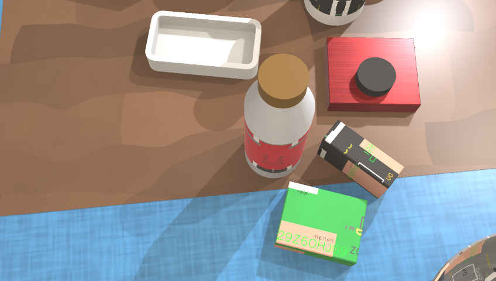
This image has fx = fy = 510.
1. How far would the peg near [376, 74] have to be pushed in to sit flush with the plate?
10 millimeters
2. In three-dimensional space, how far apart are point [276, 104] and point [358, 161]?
109 millimeters
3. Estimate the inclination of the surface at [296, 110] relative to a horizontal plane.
68 deg
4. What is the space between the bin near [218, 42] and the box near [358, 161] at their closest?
85 millimeters
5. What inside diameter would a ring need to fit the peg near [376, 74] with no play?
32 millimeters
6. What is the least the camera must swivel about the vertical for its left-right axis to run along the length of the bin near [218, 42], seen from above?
6 deg
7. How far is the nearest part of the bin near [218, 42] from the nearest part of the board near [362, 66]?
57 millimeters
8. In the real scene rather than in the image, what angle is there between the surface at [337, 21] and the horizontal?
90 deg
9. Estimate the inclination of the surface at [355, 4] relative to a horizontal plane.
90 deg
